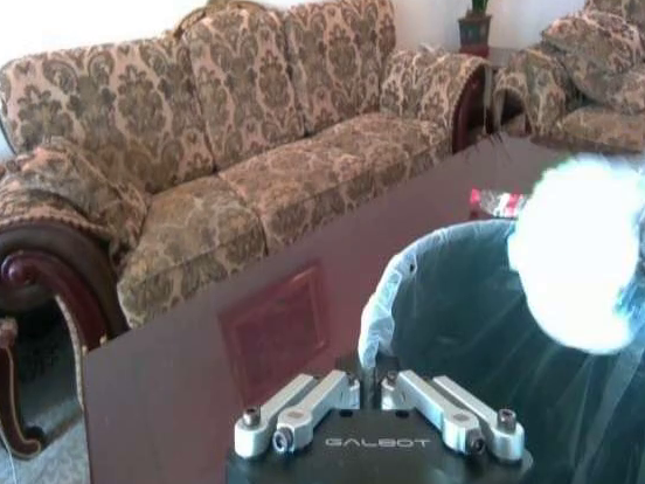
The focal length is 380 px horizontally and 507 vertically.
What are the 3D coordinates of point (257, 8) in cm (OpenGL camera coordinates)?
(-34.4, 93.9, -205.5)

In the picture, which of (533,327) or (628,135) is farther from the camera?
(628,135)

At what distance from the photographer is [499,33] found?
322.9cm

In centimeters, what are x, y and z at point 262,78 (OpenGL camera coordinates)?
(-31.4, 64.8, -203.0)

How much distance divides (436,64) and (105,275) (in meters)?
1.758

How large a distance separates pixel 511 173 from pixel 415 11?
1.916 m

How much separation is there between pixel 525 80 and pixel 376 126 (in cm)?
77.1

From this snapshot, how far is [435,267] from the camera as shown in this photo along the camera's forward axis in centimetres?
31.4

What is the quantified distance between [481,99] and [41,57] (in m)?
2.096

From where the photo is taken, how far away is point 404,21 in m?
2.784

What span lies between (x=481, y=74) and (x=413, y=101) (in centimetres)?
38.4

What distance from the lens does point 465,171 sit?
1.338m

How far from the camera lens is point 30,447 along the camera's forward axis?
1398 millimetres

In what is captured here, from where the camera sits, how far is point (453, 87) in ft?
6.386

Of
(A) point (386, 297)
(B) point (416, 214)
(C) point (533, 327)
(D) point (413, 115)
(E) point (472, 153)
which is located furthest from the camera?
(D) point (413, 115)

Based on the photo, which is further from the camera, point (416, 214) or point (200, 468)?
point (416, 214)

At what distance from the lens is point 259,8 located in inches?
81.58

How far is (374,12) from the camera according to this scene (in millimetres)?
2286

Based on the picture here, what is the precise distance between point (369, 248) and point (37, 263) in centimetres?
100.9

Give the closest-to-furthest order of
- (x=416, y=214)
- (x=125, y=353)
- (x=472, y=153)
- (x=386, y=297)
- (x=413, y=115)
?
(x=386, y=297)
(x=125, y=353)
(x=416, y=214)
(x=472, y=153)
(x=413, y=115)

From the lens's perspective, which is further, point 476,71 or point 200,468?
point 476,71

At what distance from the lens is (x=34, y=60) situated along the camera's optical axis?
1599 millimetres

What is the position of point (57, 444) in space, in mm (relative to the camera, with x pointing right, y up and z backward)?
(-948, -546, -1421)
